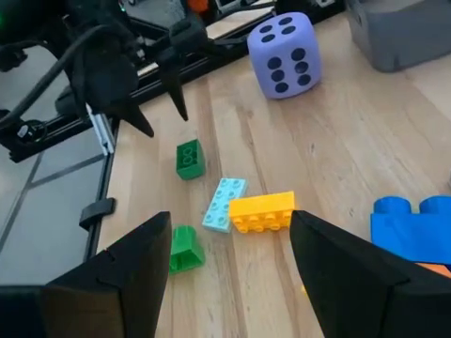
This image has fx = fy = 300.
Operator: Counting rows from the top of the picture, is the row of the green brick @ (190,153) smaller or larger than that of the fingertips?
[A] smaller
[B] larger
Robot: [A] smaller
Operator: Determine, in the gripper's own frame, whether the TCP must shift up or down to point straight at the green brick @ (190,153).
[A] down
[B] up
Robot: [A] down
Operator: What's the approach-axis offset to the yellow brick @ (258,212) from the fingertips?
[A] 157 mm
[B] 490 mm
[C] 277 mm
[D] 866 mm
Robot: [A] 157 mm
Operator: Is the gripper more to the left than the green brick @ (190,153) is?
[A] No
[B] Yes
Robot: [A] No
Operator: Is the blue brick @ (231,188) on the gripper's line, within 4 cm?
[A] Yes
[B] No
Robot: [B] No
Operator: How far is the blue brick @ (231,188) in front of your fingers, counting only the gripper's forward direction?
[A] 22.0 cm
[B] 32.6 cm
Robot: [A] 22.0 cm
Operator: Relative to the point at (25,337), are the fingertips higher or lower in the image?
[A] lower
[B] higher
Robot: [B] higher
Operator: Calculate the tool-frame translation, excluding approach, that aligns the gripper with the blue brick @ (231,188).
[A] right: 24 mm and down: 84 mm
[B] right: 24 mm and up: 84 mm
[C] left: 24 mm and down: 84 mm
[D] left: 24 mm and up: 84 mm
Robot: [A] right: 24 mm and down: 84 mm
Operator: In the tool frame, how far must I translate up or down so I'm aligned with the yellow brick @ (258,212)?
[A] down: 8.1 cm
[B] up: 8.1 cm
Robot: [A] down: 8.1 cm
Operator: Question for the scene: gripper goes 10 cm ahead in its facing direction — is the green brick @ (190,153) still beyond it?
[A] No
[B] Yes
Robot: [B] Yes
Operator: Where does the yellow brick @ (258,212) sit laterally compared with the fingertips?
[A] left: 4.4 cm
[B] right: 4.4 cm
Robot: [B] right: 4.4 cm
